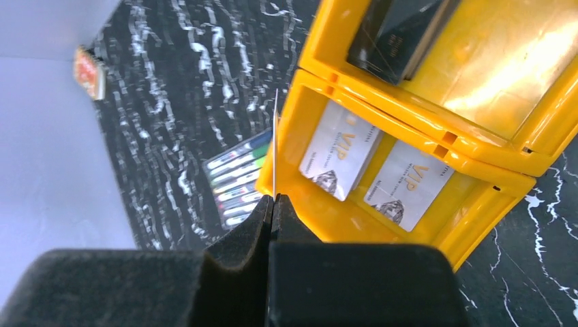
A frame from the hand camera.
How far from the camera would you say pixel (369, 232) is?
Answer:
Estimated at 27.9 centimetres.
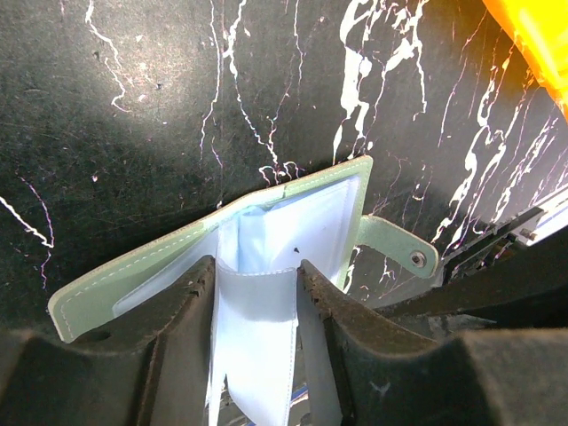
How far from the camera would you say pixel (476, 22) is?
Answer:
Estimated at 20.8 centimetres.
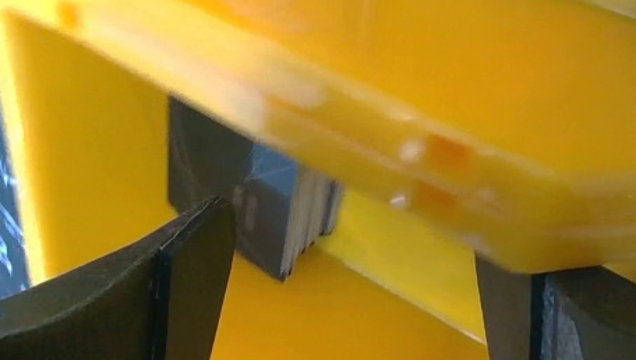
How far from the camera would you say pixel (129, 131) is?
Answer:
Estimated at 19.3 centimetres.
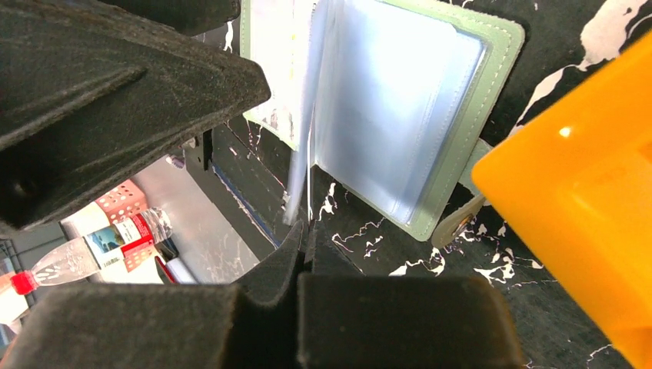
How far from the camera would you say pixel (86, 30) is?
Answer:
Estimated at 7.6 centimetres.
